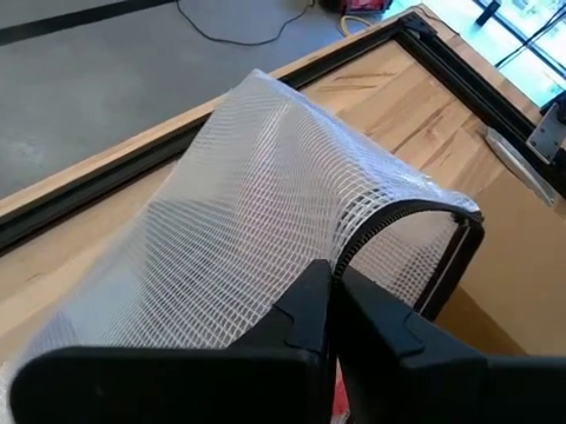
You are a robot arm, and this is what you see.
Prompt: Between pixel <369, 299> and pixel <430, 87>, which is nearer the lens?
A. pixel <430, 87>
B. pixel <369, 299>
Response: B

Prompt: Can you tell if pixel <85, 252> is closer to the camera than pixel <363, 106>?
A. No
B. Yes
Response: B

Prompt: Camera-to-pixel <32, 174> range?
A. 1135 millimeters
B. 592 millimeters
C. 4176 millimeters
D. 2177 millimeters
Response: A

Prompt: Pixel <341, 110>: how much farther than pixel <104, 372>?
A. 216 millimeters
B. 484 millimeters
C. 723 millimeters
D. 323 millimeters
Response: B

